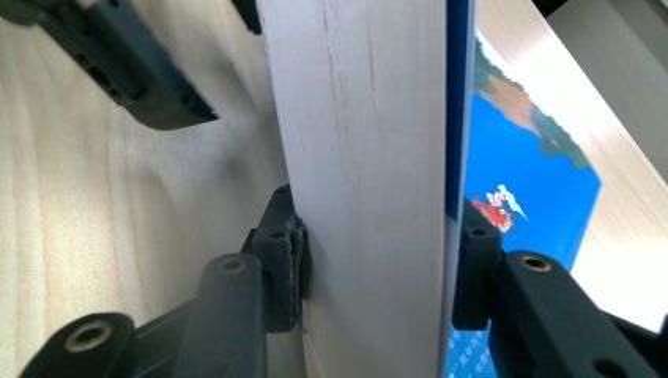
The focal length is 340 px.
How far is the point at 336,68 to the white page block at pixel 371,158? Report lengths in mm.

19 mm

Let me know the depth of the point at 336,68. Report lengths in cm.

6.9 cm

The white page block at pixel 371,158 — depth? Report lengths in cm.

7.1 cm

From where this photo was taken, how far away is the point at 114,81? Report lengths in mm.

94 mm

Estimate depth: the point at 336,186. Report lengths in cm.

7.6 cm

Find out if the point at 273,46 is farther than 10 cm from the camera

No

